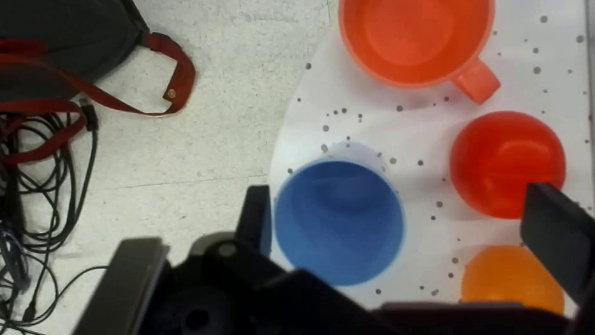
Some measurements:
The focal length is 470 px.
Verify: the orange-red handled cup located at (416, 10) has smaller depth from the camera than pixel (40, 103). Write 1 for yes and 0 for no.
1
Quick one: the orange ball located at (511, 277) or pixel (442, 269), which is farther out from the camera?
Pixel (442, 269).
If I drew a straight line from the orange ball located at (511, 277) to the orange-red handled cup located at (416, 10), how long would it be?
0.124 metres.
What's the z-distance of the red ball located at (508, 164) from the camera?
0.181 metres.
Which is more close to camera, pixel (413, 16) or pixel (57, 71)?
Pixel (413, 16).
At what distance from the camera does pixel (483, 199) appear?
0.189 metres.
How far into the scene is pixel (423, 277), counting from the camera?
0.233 metres.
What is the true 3D distance from pixel (442, 269) to the red ball located at (508, 164)?
0.072 metres.
